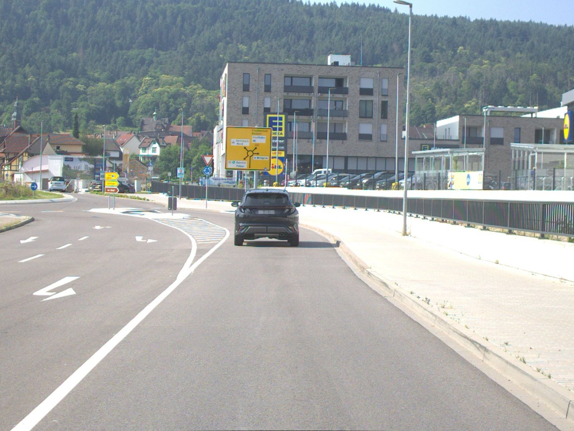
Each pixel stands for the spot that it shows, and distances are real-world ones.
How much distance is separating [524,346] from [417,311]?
4.74m

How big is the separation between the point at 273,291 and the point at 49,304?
4.04 meters

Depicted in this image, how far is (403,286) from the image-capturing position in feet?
62.4

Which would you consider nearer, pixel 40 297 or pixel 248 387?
pixel 248 387

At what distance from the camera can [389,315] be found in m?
15.8

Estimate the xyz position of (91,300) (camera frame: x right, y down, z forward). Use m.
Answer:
(-2.80, 1.21, 17.57)

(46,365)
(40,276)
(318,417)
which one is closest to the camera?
(318,417)

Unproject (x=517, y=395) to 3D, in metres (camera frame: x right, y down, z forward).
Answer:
(1.79, 1.39, 9.57)

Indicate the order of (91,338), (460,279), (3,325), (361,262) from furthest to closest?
(361,262) → (460,279) → (3,325) → (91,338)

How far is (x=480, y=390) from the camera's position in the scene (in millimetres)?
9781

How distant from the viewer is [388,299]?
1815 cm

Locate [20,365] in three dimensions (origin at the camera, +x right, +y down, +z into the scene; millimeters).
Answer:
(-2404, 1339, 11068)

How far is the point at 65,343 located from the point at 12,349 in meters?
0.66

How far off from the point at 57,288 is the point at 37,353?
819 centimetres

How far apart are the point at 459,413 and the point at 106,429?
8.26ft

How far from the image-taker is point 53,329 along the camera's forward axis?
13.7 metres

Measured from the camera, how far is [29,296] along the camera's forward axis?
1822 cm

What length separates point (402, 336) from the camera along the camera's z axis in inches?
529

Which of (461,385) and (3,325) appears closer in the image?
(461,385)

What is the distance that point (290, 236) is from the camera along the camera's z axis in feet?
114

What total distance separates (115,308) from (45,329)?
2594mm

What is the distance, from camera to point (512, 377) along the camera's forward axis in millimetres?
10518

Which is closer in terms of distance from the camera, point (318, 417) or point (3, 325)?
point (318, 417)
